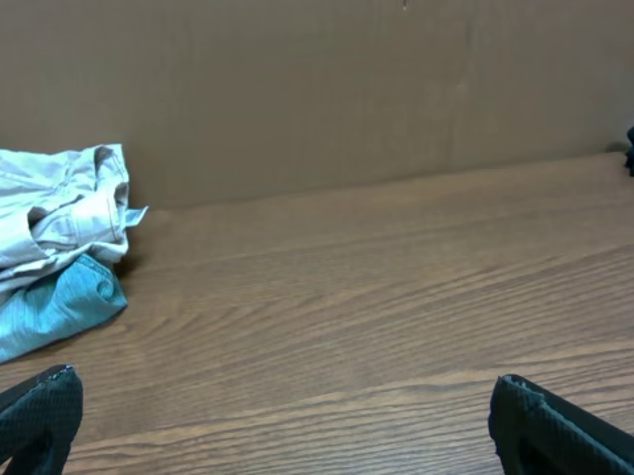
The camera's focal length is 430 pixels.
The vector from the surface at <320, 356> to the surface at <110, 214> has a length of 8.9 inches.
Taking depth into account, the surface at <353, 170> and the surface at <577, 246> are 11.9 inches apart.
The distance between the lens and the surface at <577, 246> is 19.0 inches.
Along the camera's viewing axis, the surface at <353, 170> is 25.3 inches out.
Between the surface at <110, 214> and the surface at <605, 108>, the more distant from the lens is the surface at <605, 108>.
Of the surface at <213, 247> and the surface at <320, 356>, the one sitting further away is the surface at <213, 247>.
